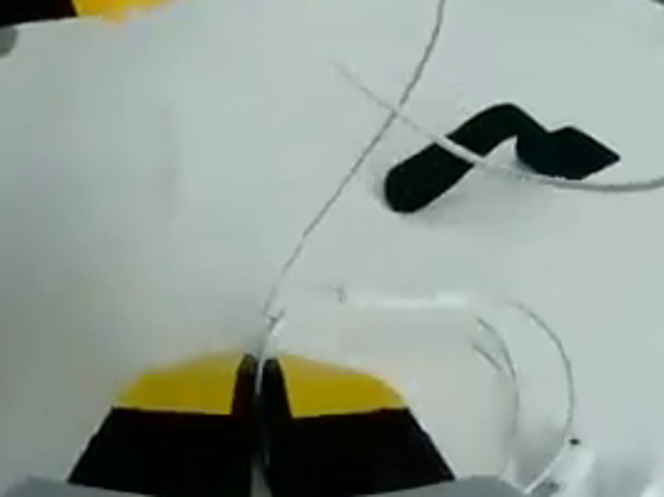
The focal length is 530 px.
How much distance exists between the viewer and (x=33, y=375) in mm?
123

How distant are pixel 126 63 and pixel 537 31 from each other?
31.5 centimetres

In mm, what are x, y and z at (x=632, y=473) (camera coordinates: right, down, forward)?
(80, 64, 114)

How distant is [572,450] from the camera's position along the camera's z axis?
120 mm

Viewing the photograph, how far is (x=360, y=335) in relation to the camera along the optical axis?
0.149m

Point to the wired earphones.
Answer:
(577, 483)

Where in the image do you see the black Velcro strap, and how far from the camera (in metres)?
(430, 176), 0.197 metres

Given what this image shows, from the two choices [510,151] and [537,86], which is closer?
[510,151]

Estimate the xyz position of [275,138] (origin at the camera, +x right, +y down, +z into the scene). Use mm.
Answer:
(-25, -48, 225)

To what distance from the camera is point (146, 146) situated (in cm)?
21.5

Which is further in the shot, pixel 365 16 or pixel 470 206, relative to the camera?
pixel 365 16

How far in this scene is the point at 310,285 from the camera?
16.2 centimetres

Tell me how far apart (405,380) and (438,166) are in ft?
0.298

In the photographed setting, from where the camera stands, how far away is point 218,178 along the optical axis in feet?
0.655

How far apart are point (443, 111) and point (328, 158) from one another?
0.250 feet

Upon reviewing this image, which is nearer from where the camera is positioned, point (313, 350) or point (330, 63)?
point (313, 350)

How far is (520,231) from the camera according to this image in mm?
189

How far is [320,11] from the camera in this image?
0.378 meters

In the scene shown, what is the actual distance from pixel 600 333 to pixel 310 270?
0.096m
